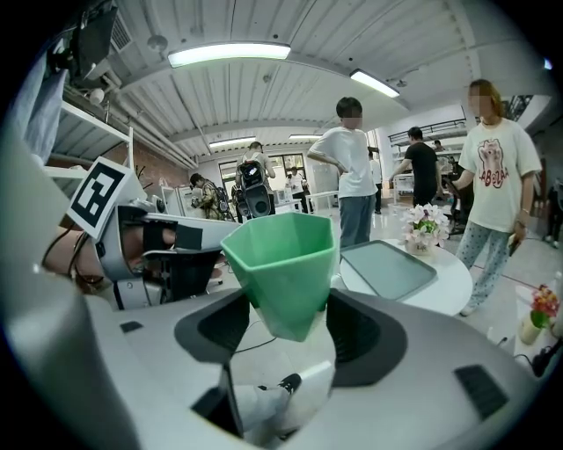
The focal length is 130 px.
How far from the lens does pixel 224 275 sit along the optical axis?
69.18 inches

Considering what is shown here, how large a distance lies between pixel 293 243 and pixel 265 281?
60 mm

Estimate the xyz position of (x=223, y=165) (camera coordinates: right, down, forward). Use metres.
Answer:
(-2.202, -2.124, 4.335)

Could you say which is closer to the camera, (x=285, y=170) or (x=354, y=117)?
(x=354, y=117)

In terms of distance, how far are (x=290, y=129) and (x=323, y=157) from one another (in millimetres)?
3375

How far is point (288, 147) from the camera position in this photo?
4.595 m

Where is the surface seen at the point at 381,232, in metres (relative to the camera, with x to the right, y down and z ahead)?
(1.721, 0.151, 2.047)

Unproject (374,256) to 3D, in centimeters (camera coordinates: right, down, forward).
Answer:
(37.1, 13.3, 47.9)

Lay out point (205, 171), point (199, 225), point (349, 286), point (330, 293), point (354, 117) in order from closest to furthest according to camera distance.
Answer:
point (330, 293) → point (199, 225) → point (349, 286) → point (354, 117) → point (205, 171)

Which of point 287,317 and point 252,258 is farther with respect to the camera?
point 252,258

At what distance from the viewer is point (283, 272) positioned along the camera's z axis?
0.069m

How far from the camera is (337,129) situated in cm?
87.9

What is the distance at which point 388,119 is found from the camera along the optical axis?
2681mm

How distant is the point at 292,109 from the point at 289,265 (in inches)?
141.64

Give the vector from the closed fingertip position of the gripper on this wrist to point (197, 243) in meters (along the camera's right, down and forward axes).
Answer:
(-0.078, -0.034, 0.008)

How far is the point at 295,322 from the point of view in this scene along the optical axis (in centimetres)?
9.0

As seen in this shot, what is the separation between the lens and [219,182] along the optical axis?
440.4 centimetres

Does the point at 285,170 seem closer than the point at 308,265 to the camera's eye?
No

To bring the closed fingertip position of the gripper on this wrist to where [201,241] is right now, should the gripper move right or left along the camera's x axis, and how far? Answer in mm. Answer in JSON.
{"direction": "left", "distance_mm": 75}

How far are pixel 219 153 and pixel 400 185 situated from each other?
569.1 centimetres

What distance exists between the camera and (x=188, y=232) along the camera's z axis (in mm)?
110

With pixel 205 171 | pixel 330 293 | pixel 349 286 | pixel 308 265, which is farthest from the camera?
pixel 205 171

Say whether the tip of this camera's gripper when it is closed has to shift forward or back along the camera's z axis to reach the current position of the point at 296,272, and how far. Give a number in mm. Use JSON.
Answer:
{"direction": "back", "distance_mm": 37}

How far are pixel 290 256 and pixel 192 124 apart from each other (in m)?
3.586

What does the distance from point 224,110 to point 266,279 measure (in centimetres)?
328.2

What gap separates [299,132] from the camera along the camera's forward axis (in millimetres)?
3650

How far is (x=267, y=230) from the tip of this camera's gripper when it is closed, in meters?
0.050
